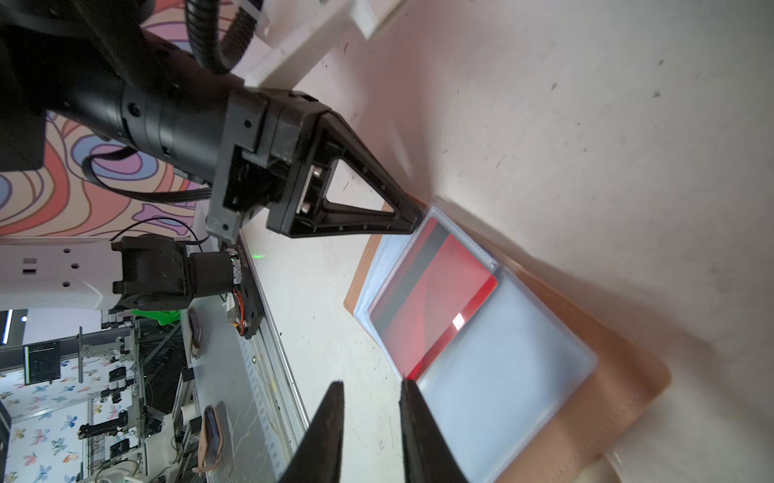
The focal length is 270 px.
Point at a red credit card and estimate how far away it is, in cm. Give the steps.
Location: (442, 284)
Endpoints: (393, 275), (458, 331)
Apparent size = sqrt((458 - 393)^2 + (331 - 275)^2) = 86 px
Real size: about 5.2 cm
Depth = focal length * real size / apparent size = 270 * 5.2 / 86 = 16.3 cm
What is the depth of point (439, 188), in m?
0.16
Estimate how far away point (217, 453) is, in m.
0.53
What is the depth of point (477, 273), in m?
0.14
